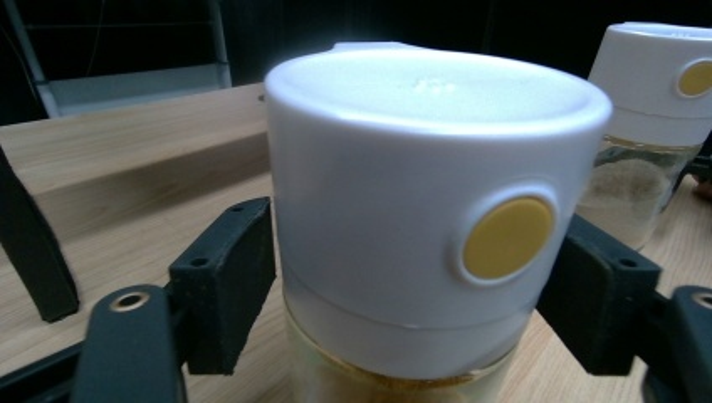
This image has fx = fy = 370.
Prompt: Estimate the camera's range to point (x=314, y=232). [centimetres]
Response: around 6.2 cm

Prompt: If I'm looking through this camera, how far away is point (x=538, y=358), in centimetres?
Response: around 16.2 cm

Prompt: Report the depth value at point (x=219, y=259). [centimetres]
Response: around 6.8 cm

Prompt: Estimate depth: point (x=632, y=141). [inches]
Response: around 8.0 in

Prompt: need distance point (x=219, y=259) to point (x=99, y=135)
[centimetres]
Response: around 36.9 cm

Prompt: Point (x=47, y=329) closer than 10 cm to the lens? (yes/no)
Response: no

